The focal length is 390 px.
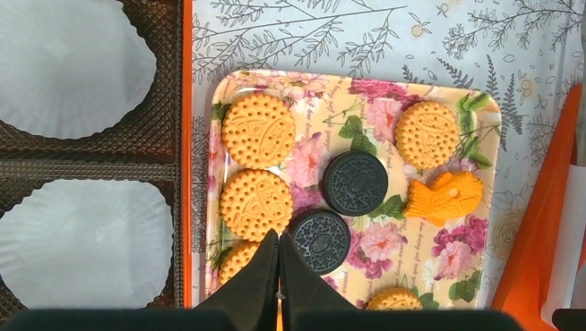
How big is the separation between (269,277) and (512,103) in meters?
0.293

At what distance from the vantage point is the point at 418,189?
283 millimetres

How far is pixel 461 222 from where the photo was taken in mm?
308

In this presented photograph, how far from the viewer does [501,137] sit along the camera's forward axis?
0.313m

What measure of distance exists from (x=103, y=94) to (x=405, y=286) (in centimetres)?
25.3

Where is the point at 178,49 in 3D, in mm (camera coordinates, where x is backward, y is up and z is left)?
(-201, 59, 59)

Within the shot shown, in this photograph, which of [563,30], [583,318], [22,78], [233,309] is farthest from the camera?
[563,30]

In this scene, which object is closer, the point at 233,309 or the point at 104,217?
the point at 233,309

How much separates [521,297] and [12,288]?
38.8 centimetres

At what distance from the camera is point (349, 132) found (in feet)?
0.898

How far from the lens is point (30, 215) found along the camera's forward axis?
21.6cm

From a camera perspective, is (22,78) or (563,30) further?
(563,30)

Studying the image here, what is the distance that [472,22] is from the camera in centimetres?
29.5

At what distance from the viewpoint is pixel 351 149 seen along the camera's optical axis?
27.6cm

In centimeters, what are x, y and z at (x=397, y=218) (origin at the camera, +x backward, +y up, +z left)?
(-29.0, -4.0, -7.8)

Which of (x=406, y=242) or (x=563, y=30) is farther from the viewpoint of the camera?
(x=563, y=30)

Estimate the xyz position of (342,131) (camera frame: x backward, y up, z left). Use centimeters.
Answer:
(-27.2, 2.4, -3.5)

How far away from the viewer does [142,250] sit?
241mm

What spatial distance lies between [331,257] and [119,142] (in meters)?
0.156

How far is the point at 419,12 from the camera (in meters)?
0.283

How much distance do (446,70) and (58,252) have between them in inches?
11.58

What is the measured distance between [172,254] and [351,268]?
0.131 metres

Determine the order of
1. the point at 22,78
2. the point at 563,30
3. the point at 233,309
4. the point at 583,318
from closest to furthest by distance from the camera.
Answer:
the point at 233,309 < the point at 22,78 < the point at 583,318 < the point at 563,30
